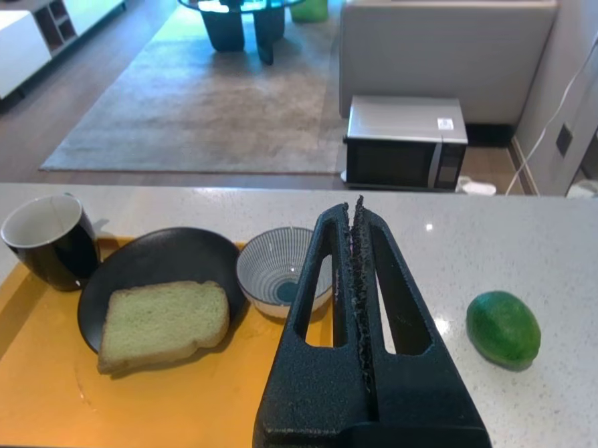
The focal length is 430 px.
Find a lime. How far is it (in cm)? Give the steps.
Location: (504, 329)
Edges: (482, 356), (525, 304)
Size in the image = √((525 − 482)² + (356 − 304)²) = 67 px
True size ≈ 6.8 cm
Distance = focal length × true size ÷ size in the image = 430 × 6.8 ÷ 67 = 43.6 cm
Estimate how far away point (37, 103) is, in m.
2.652
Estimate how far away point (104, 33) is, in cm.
345.5
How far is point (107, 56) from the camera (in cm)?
311.1
